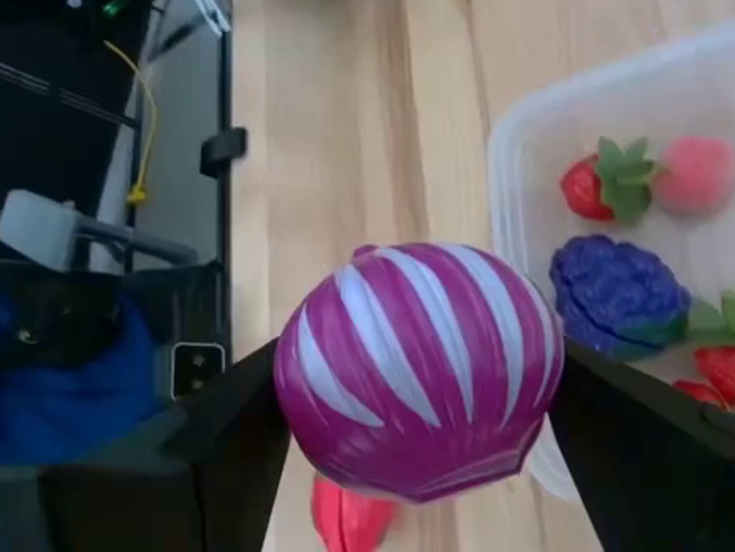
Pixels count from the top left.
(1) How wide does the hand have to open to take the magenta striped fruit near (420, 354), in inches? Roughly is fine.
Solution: ~2 in
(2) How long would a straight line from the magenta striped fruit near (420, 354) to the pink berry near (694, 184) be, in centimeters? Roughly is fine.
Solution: ~19 cm
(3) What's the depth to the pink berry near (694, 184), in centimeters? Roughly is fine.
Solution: ~21 cm
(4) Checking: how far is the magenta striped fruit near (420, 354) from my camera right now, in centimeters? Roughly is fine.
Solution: ~8 cm
